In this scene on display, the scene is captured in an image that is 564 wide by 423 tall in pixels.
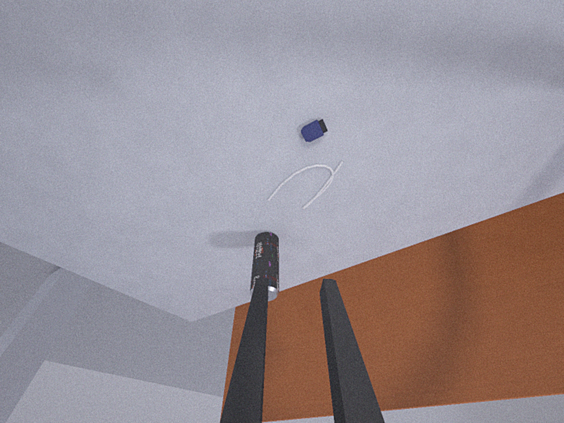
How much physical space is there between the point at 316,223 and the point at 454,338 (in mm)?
447

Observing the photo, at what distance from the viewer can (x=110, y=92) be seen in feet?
1.04

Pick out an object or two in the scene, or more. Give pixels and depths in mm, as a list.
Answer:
- can (266, 262): 448 mm
- plug (313, 130): 343 mm

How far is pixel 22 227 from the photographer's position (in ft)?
1.62

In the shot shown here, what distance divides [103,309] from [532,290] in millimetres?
2759

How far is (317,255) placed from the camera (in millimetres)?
573

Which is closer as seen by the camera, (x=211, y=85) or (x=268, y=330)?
(x=211, y=85)

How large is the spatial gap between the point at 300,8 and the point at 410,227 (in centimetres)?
43.5

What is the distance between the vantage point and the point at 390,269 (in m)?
0.76

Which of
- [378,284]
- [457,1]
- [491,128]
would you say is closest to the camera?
[457,1]

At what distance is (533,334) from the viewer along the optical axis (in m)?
0.50

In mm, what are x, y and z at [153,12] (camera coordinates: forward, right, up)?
(261, -141, 218)

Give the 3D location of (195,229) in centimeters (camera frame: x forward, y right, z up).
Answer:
(50.5, -18.3, -3.9)

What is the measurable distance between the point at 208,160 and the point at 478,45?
387 mm

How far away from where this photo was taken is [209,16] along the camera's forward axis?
0.26 m

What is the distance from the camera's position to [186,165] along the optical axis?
396mm

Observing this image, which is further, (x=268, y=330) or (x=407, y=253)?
(x=268, y=330)

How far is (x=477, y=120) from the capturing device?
13.67 inches
